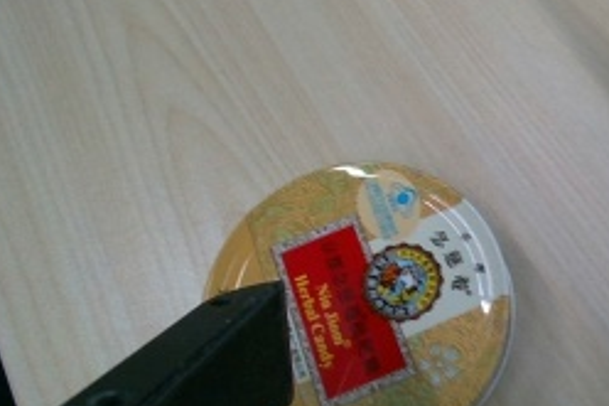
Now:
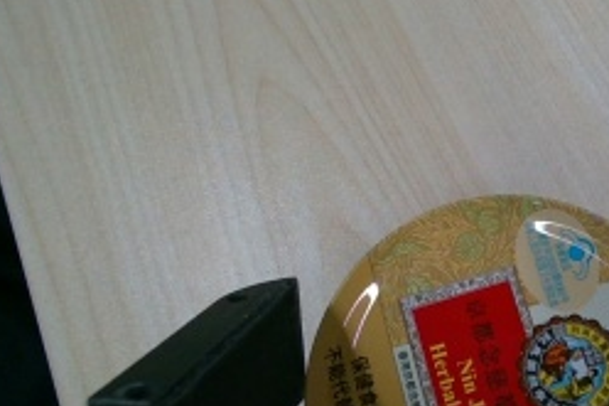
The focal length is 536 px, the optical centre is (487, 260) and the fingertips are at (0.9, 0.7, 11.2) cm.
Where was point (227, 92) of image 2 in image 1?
[142, 121]
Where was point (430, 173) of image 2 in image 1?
[309, 164]
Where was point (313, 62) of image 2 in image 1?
[212, 92]
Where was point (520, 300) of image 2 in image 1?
[362, 237]
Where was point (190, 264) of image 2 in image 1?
[116, 257]
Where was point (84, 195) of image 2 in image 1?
[25, 214]
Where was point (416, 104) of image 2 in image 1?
[296, 115]
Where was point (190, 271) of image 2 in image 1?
[116, 262]
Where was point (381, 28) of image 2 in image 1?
[267, 60]
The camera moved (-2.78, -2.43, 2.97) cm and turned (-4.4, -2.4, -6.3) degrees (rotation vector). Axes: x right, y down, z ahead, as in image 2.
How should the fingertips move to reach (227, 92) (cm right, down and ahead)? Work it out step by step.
Match in image 1: (142, 121)
Lens distortion: small
Without the rotation = (142, 121) rotated by (4.4, 2.4, 6.3) degrees = (184, 44)
Disparity in y = 44 − 92 = -48 px
Pixels from centre = 44 − 260 = -216 px
Depth = (focal length × move down − pixels from centre × move ahead) / disparity = (536 × (-2.43) − (-216) × 2.97) / (-48) = (-1302.48 − (-641.52)) / (-48) = -660.96 / (-48) = 13.8 cm
Right of the camera = (x − centre x) × depth / focal length = (227 − 487) × 13.8 / 536 = -6.7 cm
Down from the camera = (y − centre y) × depth / focal length = (92 − 260) × 13.8 / 536 = -4.3 cm
From the fingertips = (right, down, depth) − fingertips = (-6.7, -4.3, 13.8) − (0.9, 0.7, 11.2) = (-7.6, -5.0, 2.6) cm
If I closed now, would that point be between the fingertips? no
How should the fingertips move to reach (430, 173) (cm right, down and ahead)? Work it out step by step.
Match in image 1: (309, 164)
Lens distortion: small
Without the rotation = (309, 164) rotated by (4.4, 2.4, 6.3) degrees = (344, 104)
Disparity in x = 344 − 430 = -86 px
Pixels from centre = 344 − 487 = -143 px
Depth = (focal length × move right − pixels from centre × move ahead) / disparity = (536 × (-2.78) − (-143) × 2.97) / (-86) = (-1490.08 − (-424.71)) / (-86) = -1065.37 / (-86) = 12.4 cm
Right of the camera = (x − centre x) × depth / focal length = (430 − 487) × 12.4 / 536 = -1.3 cm
Down from the camera = (y − centre y) × depth / focal length = (173 − 260) × 12.4 / 536 = -2.0 cm
From the fingertips = (right, down, depth) − fingertips = (-1.3, -2.0, 12.4) − (0.9, 0.7, 11.2) = (-2.2, -2.7, 1.2) cm
If I closed now, would that point be between the fingertips? no
